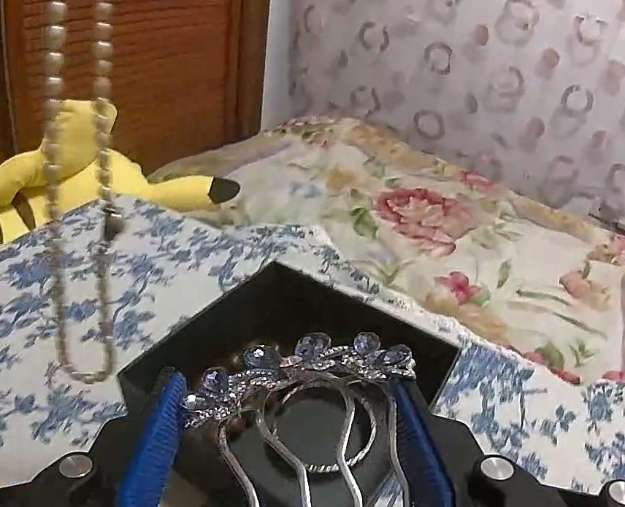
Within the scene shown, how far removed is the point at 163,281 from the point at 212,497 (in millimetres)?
191

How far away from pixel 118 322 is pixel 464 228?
929 mm

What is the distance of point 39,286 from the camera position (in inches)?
12.61

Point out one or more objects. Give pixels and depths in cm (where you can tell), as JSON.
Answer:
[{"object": "black box", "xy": [288, 302], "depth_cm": 28.4}, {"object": "silver hair comb", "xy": [309, 381]}]

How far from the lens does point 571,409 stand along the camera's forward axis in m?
0.267

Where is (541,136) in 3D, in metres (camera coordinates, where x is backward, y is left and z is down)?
(-1.769, -1.019, -0.521)

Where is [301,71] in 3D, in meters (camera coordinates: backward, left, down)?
(-2.207, 0.046, -0.944)

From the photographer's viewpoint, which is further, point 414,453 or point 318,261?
point 318,261

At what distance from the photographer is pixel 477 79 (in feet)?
5.918

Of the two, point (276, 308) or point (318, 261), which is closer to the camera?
point (276, 308)

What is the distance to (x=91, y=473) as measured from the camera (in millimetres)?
64

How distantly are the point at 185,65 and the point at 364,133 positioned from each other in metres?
0.600

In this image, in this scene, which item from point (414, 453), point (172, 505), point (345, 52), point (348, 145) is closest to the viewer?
point (414, 453)

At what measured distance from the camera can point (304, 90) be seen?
2.247 metres

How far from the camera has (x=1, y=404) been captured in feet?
0.731

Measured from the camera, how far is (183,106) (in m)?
1.165

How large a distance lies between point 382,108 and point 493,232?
3.964 feet

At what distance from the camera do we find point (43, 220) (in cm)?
58.4
